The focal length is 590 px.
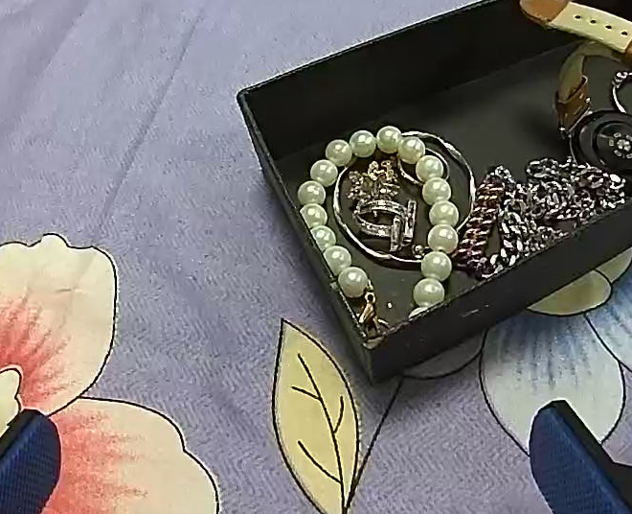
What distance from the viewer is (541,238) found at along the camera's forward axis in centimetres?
18.8

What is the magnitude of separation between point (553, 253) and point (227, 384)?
10.2 centimetres

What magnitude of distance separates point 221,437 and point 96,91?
0.520 feet

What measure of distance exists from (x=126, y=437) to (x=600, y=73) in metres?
0.229

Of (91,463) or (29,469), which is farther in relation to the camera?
(91,463)

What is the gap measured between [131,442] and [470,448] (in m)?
0.101

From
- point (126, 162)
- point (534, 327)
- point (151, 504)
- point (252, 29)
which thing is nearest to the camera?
point (151, 504)

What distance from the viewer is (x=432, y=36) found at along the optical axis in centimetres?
19.4

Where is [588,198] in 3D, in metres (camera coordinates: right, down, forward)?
(0.096, -0.020, 0.190)

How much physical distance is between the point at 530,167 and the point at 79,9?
0.751 ft

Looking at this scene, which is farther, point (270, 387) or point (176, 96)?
point (176, 96)

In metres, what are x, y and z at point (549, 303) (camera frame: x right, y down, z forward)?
(0.077, 0.016, 0.182)

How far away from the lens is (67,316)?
18.7 centimetres

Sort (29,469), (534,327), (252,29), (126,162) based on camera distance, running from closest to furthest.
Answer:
(29,469) < (534,327) < (126,162) < (252,29)

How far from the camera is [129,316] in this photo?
0.612ft

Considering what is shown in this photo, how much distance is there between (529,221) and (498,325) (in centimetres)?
3.8

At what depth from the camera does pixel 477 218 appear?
7.57 inches

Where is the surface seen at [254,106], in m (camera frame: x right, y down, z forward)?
(-0.020, -0.049, 0.187)

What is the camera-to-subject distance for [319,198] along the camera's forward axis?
20.2 cm

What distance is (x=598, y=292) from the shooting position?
7.09 inches

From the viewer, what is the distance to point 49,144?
8.81 inches

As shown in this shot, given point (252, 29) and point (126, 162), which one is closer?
point (126, 162)

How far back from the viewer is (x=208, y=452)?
0.165 m
